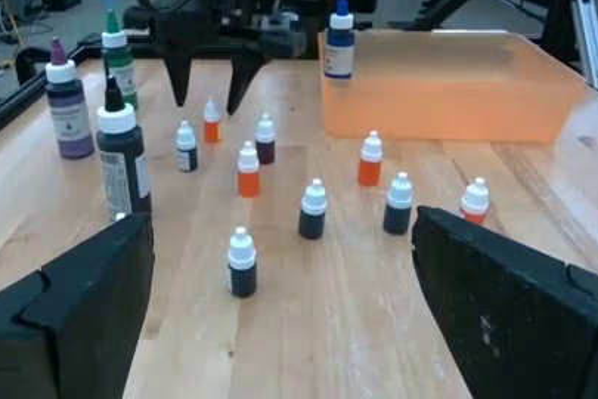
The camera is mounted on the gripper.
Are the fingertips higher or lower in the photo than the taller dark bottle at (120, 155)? In the photo, the fingertips appear lower than the taller dark bottle at (120, 155).
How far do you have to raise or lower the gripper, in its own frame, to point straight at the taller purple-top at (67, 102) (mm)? The up/down offset of the taller purple-top at (67, 102) from the tool axis, in the end effector's frame, is 70 millimetres down.
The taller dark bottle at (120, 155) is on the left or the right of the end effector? That's left.
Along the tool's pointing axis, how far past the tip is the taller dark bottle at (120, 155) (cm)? 23.5 centimetres forward.
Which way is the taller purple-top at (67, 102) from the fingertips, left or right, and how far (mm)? About 173 millimetres to the left, I think.
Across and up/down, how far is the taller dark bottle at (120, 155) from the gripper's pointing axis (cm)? It's 9.6 centimetres to the left and 7.9 centimetres down.
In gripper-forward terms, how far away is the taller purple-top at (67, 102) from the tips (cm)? 34.7 centimetres in the pointing direction.
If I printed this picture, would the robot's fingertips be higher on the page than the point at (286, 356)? Yes.
